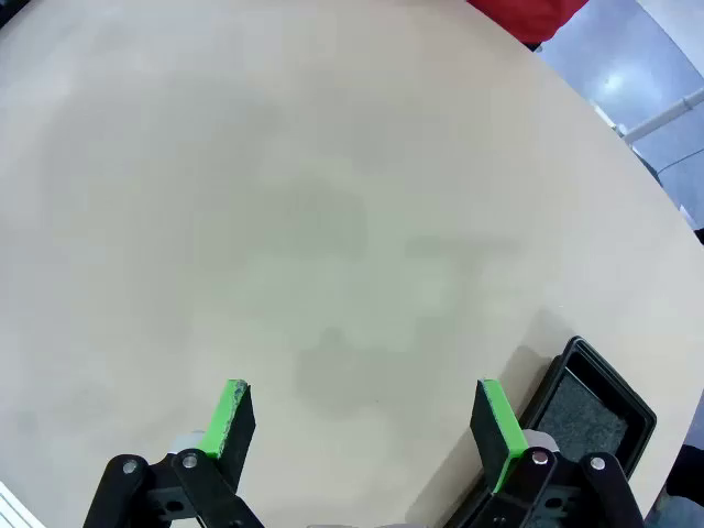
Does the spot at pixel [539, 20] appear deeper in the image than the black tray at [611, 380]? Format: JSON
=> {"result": true}
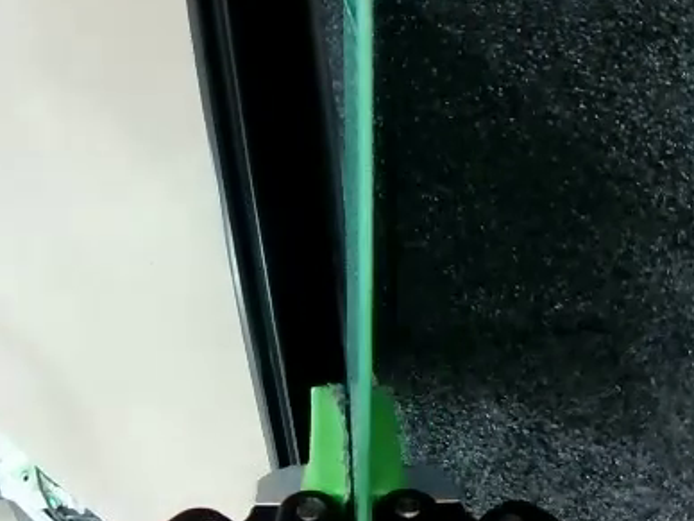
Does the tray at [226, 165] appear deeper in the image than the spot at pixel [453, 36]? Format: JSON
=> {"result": true}
